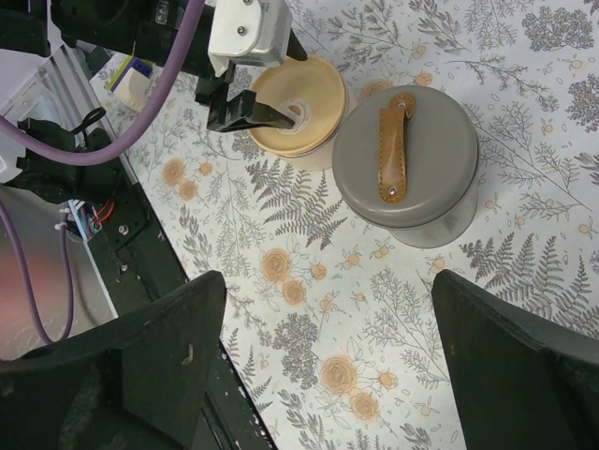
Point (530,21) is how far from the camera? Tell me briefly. Point (530,21) has a depth from the camera of 41.8 centimeters.
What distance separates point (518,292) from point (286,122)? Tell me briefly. Measured point to point, point (518,292) and point (286,122) are 28.4 centimeters apart.
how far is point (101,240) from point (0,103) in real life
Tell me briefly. The estimated distance from point (101,240) to point (0,103) is 39.0 centimeters.
